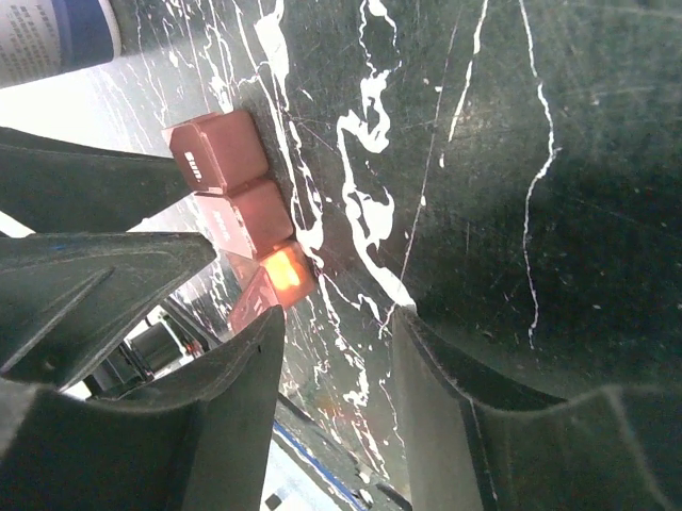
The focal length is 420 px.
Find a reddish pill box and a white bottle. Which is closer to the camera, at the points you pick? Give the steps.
Reddish pill box: at (216, 148), depth ≈ 14.9 cm
White bottle: at (50, 37), depth ≈ 19.1 cm
Compare the depths: 14.9 < 19.1
Closer: reddish pill box
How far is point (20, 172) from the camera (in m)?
0.165
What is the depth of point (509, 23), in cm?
7.5
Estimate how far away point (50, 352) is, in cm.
15.7
